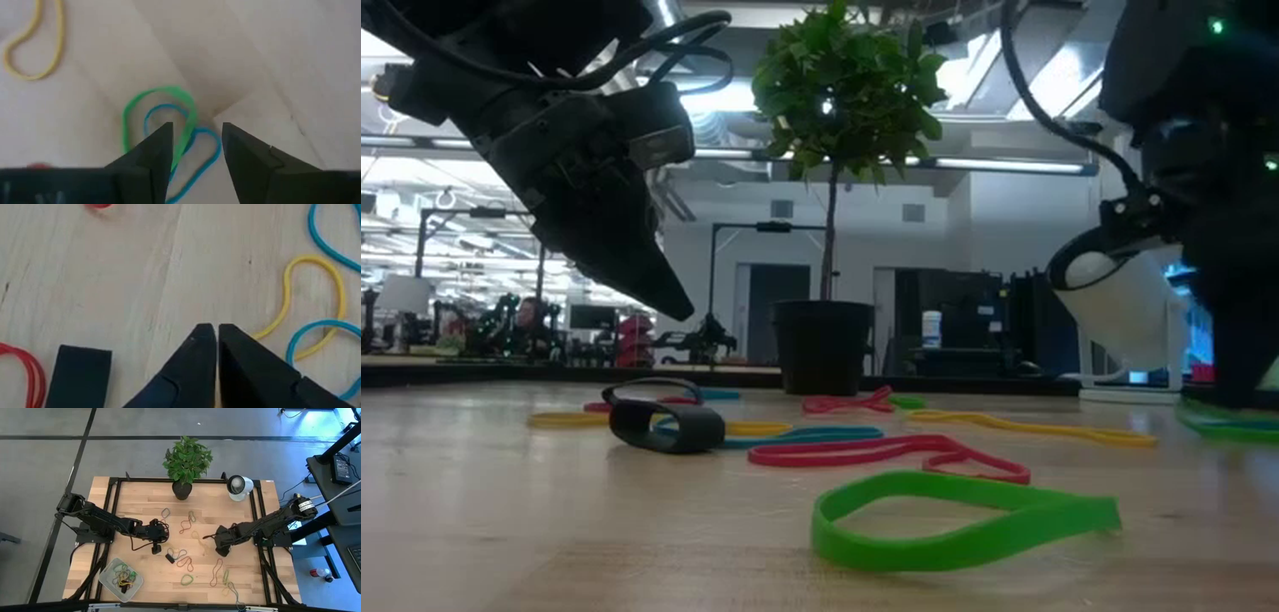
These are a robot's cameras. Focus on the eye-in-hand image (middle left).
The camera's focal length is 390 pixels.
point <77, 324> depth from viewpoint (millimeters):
167
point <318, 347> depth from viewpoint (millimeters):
175
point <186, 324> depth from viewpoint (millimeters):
173
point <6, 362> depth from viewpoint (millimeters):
159
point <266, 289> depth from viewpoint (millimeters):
183
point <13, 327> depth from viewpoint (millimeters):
163
